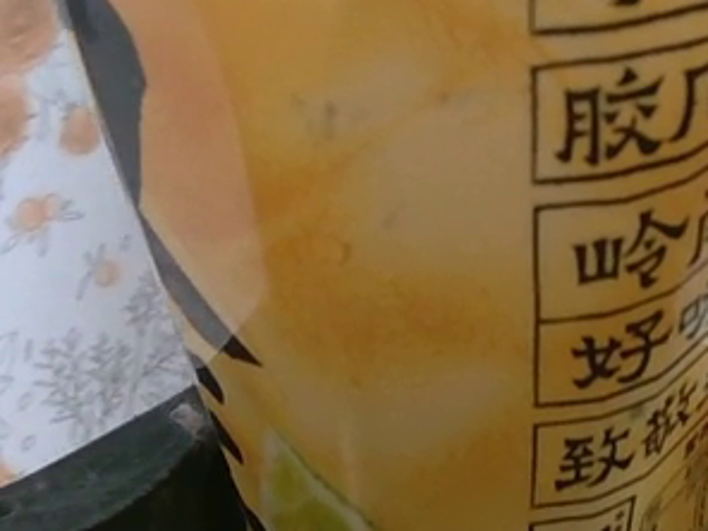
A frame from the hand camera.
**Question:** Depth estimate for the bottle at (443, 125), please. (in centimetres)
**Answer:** 4.8

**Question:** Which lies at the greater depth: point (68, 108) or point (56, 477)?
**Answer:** point (68, 108)

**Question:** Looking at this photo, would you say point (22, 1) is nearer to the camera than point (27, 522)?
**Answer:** No

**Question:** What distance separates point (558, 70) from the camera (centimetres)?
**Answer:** 4.6

